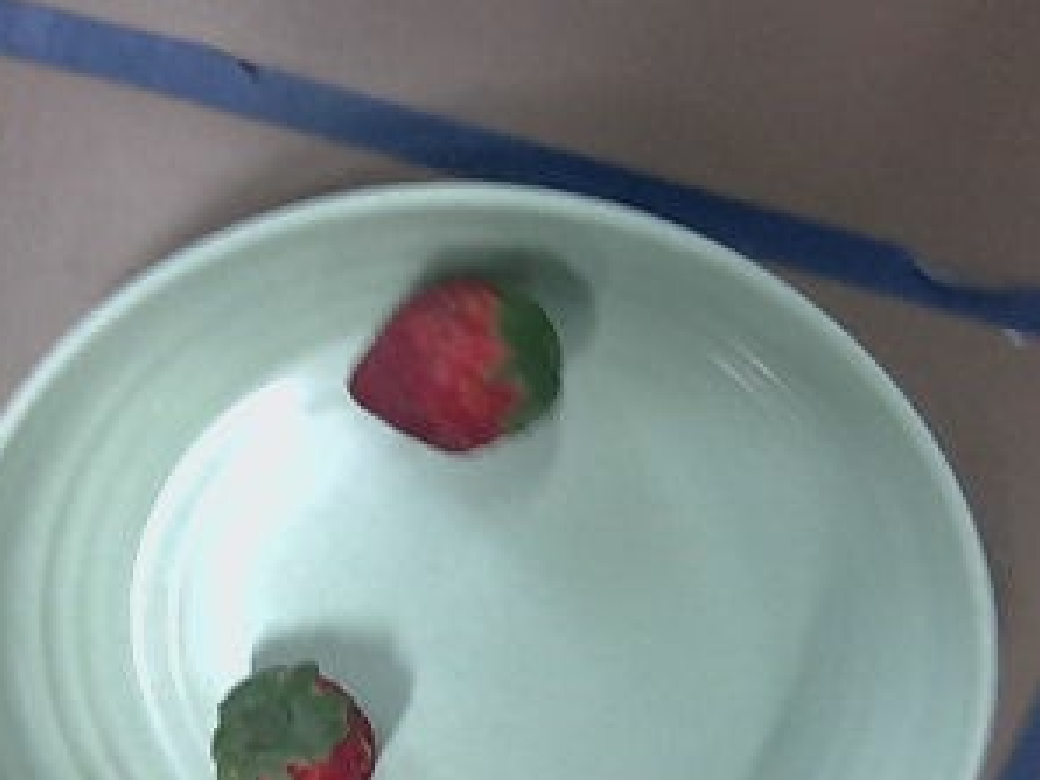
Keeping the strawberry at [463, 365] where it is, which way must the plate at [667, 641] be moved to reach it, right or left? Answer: left
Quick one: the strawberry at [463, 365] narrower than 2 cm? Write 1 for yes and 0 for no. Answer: 0
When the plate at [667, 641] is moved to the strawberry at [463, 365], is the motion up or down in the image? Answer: up
